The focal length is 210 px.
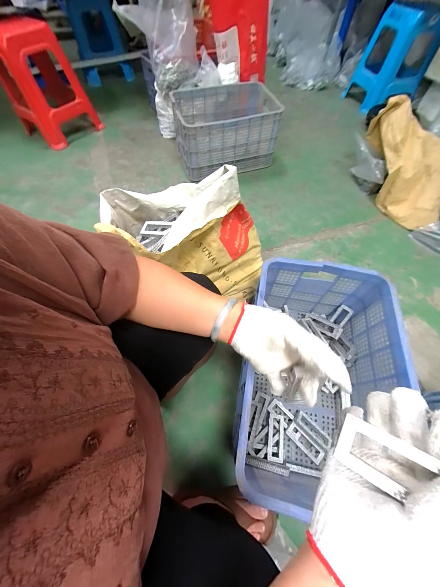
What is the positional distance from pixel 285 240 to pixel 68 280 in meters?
0.965

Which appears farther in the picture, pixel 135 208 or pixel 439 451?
pixel 135 208

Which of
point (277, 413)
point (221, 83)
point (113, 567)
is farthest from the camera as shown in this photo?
point (221, 83)

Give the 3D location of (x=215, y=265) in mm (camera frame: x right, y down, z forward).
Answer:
(-13, -74, 576)

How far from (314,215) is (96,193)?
1189 mm

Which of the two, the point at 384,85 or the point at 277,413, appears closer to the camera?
the point at 277,413

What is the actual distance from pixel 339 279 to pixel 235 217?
35.5cm

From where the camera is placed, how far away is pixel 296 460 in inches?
23.67

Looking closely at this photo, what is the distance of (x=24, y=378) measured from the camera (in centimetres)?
14.2

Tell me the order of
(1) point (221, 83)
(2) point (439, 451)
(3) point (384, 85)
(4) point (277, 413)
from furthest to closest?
1. (3) point (384, 85)
2. (1) point (221, 83)
3. (4) point (277, 413)
4. (2) point (439, 451)

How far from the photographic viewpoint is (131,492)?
0.573 feet

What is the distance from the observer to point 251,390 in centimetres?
44.5

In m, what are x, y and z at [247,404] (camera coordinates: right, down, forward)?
(0.054, 0.221, 0.427)

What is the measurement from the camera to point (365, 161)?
1.155 meters

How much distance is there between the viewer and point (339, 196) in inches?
47.23

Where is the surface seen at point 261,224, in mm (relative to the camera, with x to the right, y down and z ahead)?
(201, -335, 1045)

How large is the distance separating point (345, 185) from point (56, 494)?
62.08 inches

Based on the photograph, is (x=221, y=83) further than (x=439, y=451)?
Yes

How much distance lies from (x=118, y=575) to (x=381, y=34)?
2923 mm

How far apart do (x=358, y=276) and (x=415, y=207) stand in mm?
768

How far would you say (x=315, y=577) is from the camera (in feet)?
0.547

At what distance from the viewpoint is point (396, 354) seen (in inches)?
19.54

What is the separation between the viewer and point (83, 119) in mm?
1431
